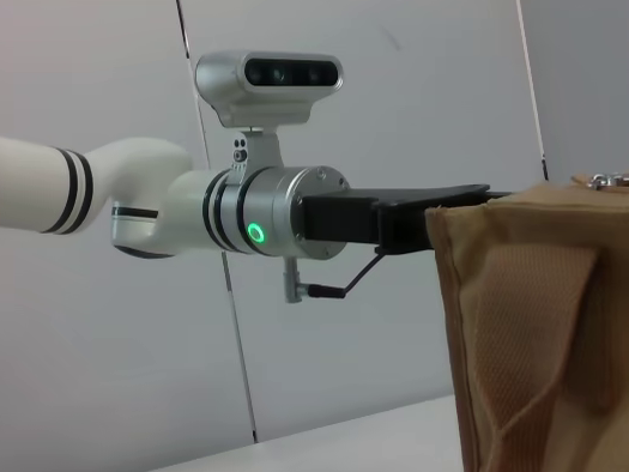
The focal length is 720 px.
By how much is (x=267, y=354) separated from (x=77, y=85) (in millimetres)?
362

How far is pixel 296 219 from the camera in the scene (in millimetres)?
422

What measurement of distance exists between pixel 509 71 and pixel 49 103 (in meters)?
0.540

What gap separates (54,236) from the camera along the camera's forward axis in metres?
0.782

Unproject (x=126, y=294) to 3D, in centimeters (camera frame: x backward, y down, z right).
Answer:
(-79.6, 6.3, -20.4)

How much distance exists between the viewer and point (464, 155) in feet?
2.901

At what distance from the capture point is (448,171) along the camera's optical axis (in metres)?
0.880

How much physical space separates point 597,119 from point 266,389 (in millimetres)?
476

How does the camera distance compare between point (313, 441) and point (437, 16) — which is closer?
point (313, 441)

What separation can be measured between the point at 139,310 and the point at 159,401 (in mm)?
102

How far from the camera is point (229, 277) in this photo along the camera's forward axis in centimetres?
81.8

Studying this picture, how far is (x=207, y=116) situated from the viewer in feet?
2.693

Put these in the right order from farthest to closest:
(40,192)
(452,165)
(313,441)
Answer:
(452,165)
(313,441)
(40,192)

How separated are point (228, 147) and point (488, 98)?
32.7 centimetres

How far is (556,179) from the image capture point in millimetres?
891

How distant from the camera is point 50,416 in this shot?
0.776 meters

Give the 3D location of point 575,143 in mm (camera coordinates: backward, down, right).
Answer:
(-840, -108, 303)

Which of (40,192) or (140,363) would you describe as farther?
(140,363)

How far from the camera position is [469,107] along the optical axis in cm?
88.6

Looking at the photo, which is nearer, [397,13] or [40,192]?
[40,192]

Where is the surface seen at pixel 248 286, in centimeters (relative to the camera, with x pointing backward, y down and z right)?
(-82.4, 5.8, -7.5)

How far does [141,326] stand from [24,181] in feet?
1.212

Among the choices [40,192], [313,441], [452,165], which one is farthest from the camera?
[452,165]
